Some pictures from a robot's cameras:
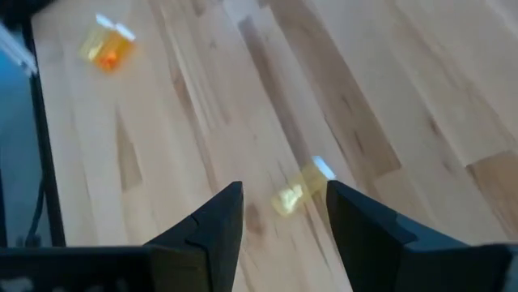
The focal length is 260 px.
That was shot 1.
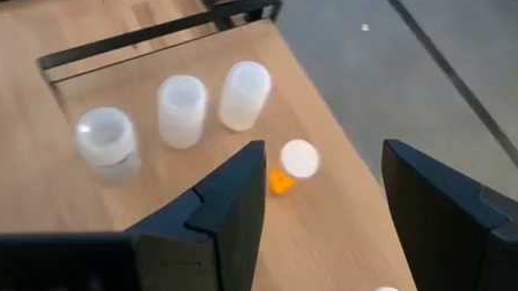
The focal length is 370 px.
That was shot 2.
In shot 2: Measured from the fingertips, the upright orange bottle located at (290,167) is 13 centimeters away.
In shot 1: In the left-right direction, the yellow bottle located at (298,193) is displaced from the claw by 2 centimeters to the right.
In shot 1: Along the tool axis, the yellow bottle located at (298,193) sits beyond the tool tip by 13 centimeters.
